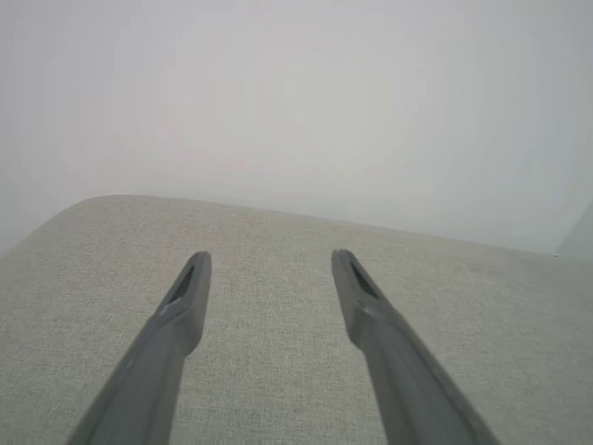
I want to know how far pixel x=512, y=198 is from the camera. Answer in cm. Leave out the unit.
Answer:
68.3
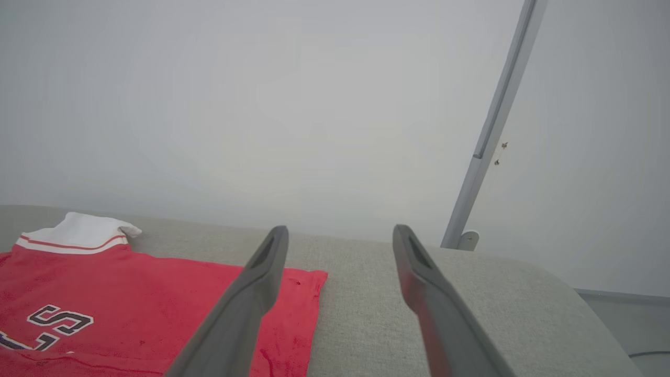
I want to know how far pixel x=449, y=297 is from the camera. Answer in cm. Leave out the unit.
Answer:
7.1
